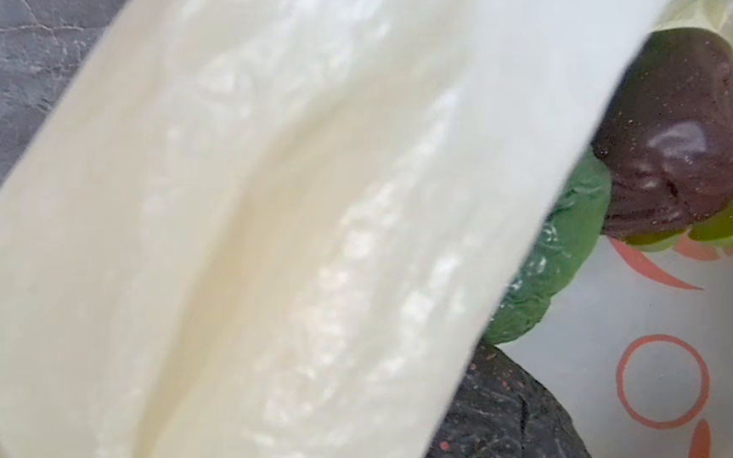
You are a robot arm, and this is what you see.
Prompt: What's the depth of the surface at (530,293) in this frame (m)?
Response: Approx. 0.174 m.

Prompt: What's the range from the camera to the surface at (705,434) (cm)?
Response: Approx. 24.5 cm.

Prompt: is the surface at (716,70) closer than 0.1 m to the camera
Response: No.

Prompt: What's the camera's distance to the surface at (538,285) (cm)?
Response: Approx. 17.6 cm.

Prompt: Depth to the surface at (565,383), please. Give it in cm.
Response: Approx. 22.4 cm.

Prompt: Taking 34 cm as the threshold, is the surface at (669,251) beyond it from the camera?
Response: No.

